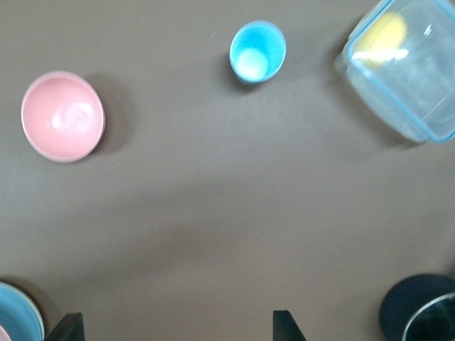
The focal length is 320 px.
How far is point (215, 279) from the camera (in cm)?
58.6
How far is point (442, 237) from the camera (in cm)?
54.6
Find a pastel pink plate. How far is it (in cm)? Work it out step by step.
Pixel: (62, 114)
Endpoints: (62, 71), (62, 161)
Size in the image = 161 - 71 = 90 px
Real size: about 14.1 cm
Distance = focal length * real size / size in the image = 320 * 14.1 / 90 = 50.1 cm
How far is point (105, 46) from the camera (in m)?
0.54
